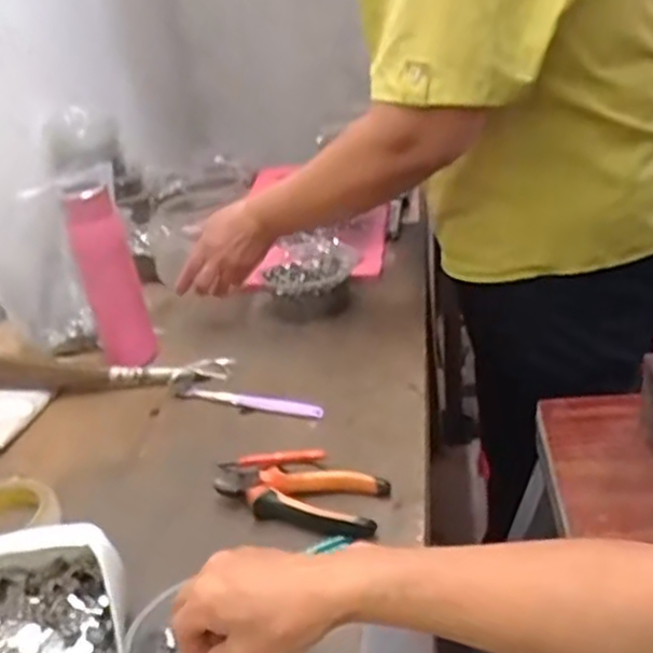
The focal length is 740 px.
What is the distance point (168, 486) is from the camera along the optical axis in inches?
27.30

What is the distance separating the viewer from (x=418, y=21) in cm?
68.0

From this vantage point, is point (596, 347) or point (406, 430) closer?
point (406, 430)

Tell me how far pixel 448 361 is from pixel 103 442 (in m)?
1.309

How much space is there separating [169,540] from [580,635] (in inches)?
15.54

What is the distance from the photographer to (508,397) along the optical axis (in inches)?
47.40

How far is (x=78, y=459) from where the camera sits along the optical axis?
2.484ft

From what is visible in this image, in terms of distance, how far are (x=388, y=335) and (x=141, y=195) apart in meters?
0.677

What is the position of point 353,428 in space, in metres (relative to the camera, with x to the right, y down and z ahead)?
(0.027, 0.099, 0.717)

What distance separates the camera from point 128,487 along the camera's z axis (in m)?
0.713

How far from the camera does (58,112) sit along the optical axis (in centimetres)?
132.0

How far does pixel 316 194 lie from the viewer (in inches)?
31.64

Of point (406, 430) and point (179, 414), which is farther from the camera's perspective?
point (179, 414)

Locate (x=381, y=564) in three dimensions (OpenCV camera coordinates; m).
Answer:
(0.031, 0.133, 0.410)

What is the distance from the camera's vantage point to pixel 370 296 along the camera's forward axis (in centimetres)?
98.2

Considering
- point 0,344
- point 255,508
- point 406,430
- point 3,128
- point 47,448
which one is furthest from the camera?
point 3,128

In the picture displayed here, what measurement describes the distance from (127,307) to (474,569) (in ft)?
1.971

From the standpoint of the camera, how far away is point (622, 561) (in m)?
0.371

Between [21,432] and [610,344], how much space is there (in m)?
0.671

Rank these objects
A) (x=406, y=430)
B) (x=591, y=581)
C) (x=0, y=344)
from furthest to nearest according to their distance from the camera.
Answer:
(x=0, y=344) → (x=406, y=430) → (x=591, y=581)

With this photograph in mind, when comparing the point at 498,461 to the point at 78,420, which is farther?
the point at 498,461

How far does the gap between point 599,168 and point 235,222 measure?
41.0 centimetres

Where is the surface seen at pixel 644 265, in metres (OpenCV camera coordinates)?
(0.362, -0.069, 0.840)
